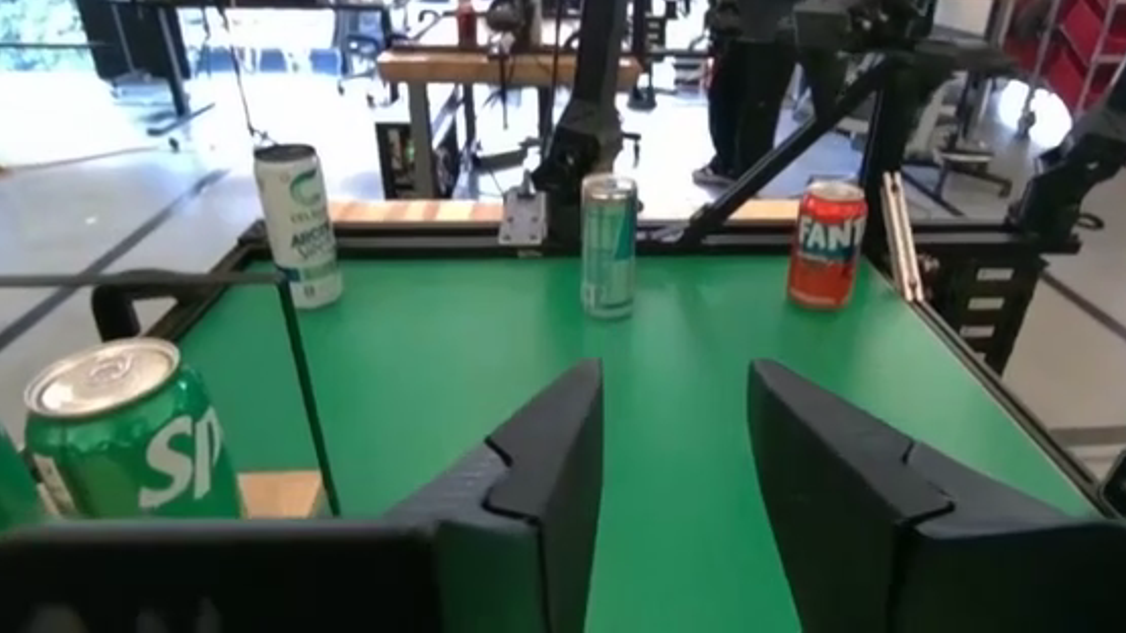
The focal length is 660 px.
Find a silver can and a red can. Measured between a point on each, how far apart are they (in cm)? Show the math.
Silver can: pixel (611, 199), depth ≈ 61.8 cm
Red can: pixel (832, 207), depth ≈ 66.9 cm
Gap across the image ≈ 22.5 cm
Depth gap = 66.9 − 61.8 = 5.1 cm
Distance = √(gap across the image² + depth gap²) = √(22.5² + 5.1²) = 23.1 cm
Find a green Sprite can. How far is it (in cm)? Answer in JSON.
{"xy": [124, 429], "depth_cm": 26.5}
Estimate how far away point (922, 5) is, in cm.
54.9
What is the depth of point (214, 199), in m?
3.019
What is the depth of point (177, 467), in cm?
28.2
